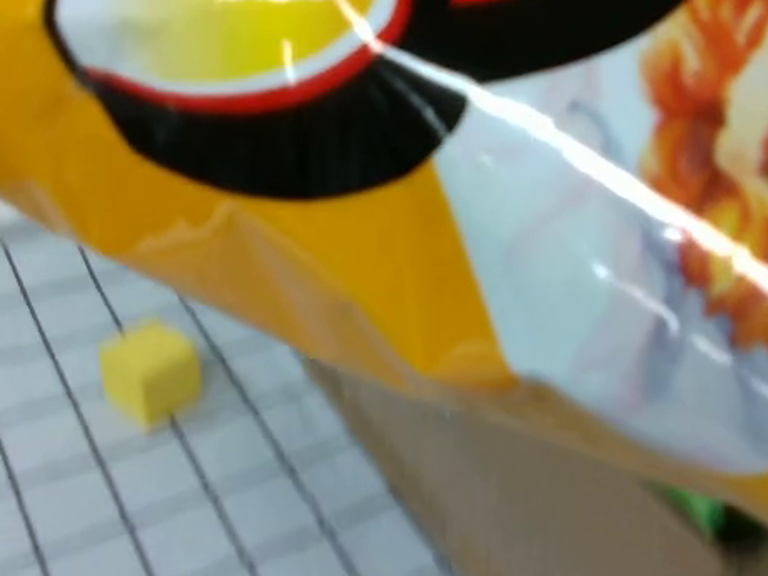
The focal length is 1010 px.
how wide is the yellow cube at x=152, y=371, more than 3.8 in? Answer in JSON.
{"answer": false}
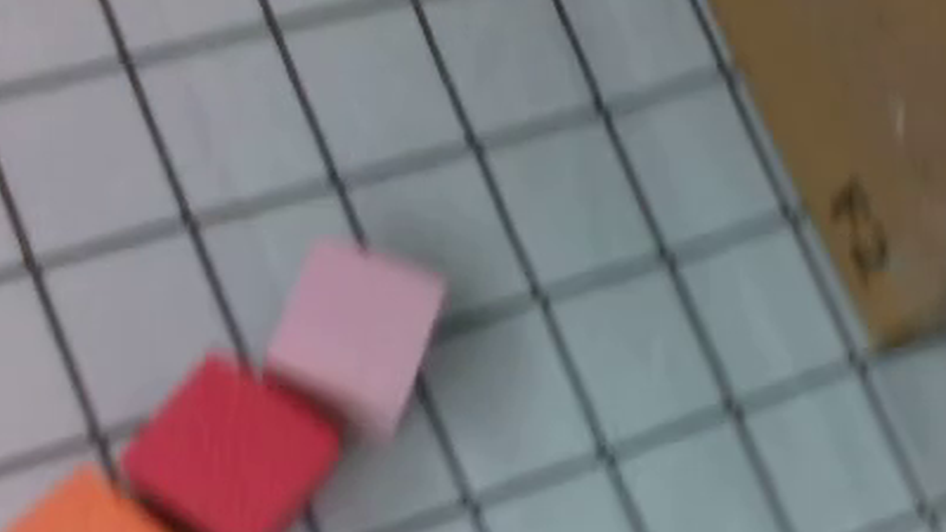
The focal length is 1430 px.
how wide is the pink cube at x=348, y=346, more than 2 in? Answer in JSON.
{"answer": false}
